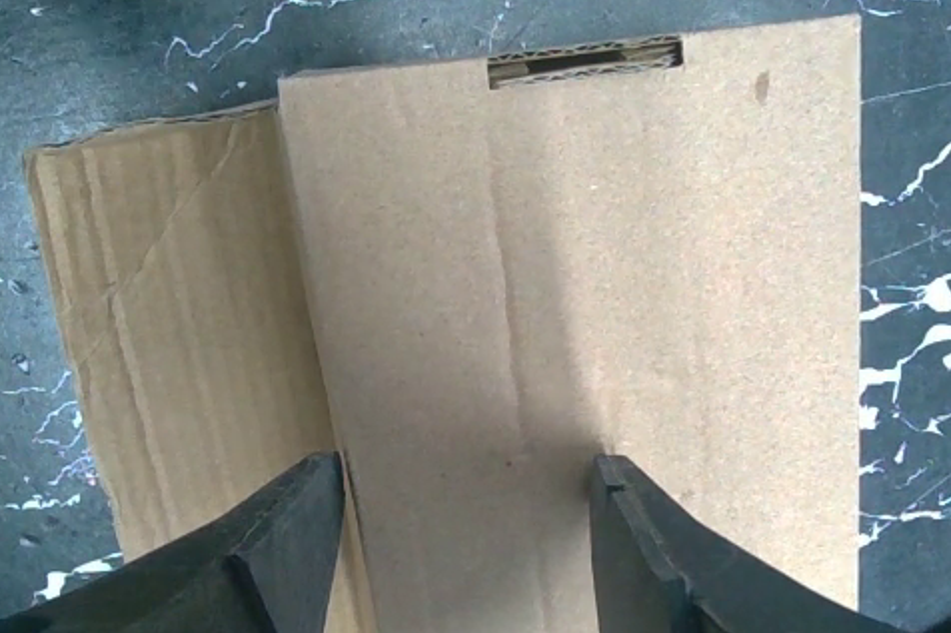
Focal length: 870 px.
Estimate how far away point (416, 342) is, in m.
0.135
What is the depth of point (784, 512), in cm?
15.7
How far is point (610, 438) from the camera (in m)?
0.147
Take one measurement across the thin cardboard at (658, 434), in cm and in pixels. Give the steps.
Actual span: about 8.9 cm
Edge pixels: (347, 467), (856, 414)
Span in pixels = sqrt((856 - 347)^2 + (467 - 414)^2) = 512 px
